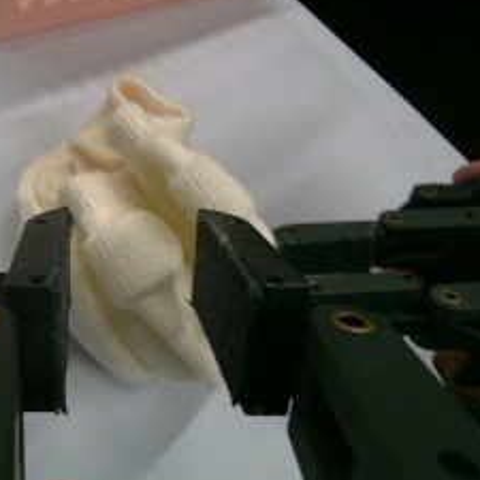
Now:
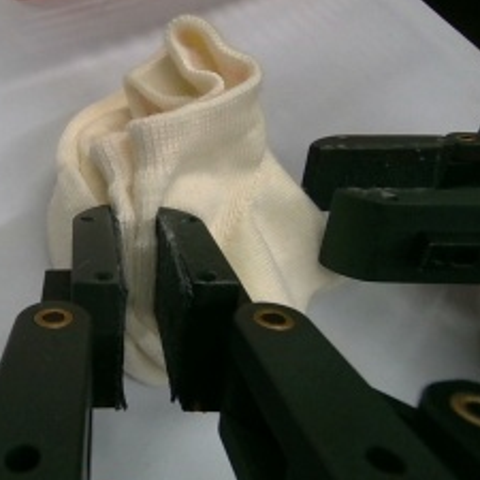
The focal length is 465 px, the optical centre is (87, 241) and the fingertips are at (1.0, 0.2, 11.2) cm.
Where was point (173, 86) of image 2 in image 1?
[121, 128]
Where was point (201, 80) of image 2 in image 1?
[144, 123]
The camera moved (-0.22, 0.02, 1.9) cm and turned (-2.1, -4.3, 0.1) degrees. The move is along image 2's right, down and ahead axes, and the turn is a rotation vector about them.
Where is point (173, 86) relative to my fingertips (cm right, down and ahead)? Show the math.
Same point in image 1: (121, 128)
Lens distortion: small
Corrected for the turn = (121, 128) rotated by (2.1, 4.3, -0.1) degrees = (157, 109)
Parallax in y = 109 - 86 = 23 px
Pixels from centre = 109 - 241 = -132 px
Depth = (focal length * move down - pixels from centre * move ahead) / parallax = (465 * 0.02 - (-132) * 1.9) / 23 = (9.3 - (-250.8)) / 23 = 260.1 / 23 = 11.3 cm
Right of the camera = (x - centre x) * depth / focal length = (173 - 87) * 11.3 / 465 = 2.1 cm
Down from the camera = (y - centre y) * depth / focal length = (86 - 241) * 11.3 / 465 = -3.8 cm
From the fingertips = (right, down, depth) - fingertips = (2.1, -3.8, 11.3) - (1.0, 0.2, 11.2) = (1.1, -4.0, 0.1) cm
Between the fingers? no
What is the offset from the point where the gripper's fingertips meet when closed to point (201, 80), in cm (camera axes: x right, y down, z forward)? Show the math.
Same point in image 1: (144, 123)
Lens distortion: small
Corrected for the turn = (144, 123) rotated by (2.1, 4.3, -0.1) degrees = (180, 103)
Parallax in y = 103 - 80 = 23 px
Pixels from centre = 103 - 241 = -138 px
Depth = (focal length * move down - pixels from centre * move ahead) / parallax = (465 * 0.02 - (-138) * 1.9) / 23 = (9.3 - (-262.2)) / 23 = 271.5 / 23 = 11.8 cm
Right of the camera = (x - centre x) * depth / focal length = (201 - 87) * 11.8 / 465 = 2.9 cm
Down from the camera = (y - centre y) * depth / focal length = (80 - 241) * 11.8 / 465 = -4.1 cm
From the fingertips = (right, down, depth) - fingertips = (2.9, -4.1, 11.8) - (1.0, 0.2, 11.2) = (1.9, -4.3, 0.6) cm
Between the fingers? no
